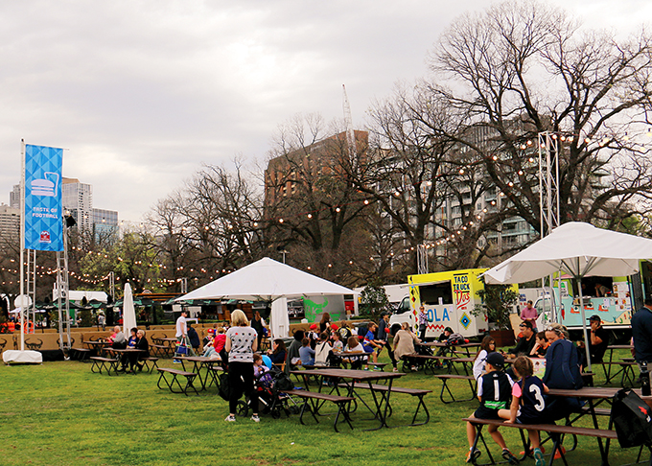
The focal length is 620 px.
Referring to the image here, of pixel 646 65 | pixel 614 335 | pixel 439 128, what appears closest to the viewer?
pixel 614 335

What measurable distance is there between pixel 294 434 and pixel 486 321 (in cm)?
1575

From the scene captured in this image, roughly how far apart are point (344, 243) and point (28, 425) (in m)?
33.0

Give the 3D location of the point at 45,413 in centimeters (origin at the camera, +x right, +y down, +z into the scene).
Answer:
(-461, 297, 1012)

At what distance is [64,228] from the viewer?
23359 mm

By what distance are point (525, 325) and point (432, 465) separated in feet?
17.7

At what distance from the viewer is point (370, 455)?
659 centimetres

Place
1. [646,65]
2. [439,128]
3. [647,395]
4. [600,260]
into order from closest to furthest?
[647,395]
[600,260]
[646,65]
[439,128]

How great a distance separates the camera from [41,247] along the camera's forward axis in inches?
752

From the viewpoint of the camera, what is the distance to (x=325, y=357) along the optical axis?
13.6 m

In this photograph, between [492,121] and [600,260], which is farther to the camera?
[492,121]

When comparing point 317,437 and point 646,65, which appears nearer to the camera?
point 317,437

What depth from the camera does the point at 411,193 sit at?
3525cm

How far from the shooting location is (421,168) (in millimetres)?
34156

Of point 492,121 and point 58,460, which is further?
point 492,121

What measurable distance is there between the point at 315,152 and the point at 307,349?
31640 mm

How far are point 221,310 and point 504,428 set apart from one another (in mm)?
38755

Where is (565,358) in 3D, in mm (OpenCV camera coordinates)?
(2580, 1350, 6645)

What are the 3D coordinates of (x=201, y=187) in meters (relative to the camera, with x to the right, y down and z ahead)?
(-9.36, -3.43, 46.44)

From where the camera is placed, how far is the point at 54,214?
1948 centimetres

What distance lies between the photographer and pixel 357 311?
3931cm

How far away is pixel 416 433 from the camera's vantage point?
7.76 m

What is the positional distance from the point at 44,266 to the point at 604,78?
4887 cm
